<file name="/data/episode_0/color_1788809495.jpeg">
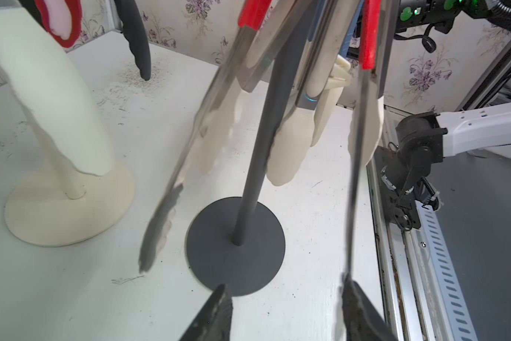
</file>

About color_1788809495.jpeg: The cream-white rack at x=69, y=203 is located 14.8 in from the end effector's fingertips.
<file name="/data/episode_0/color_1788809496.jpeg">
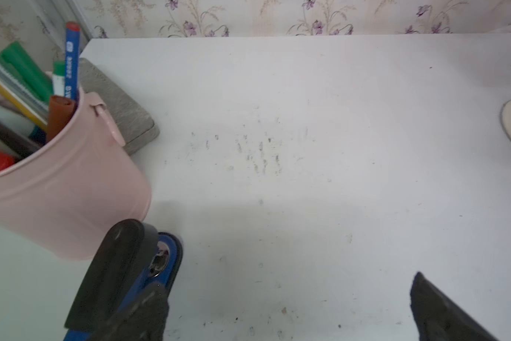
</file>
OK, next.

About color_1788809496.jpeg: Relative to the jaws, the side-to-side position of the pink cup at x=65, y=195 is 5.6 in left.
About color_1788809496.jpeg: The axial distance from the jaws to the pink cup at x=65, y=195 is 2.6 in.
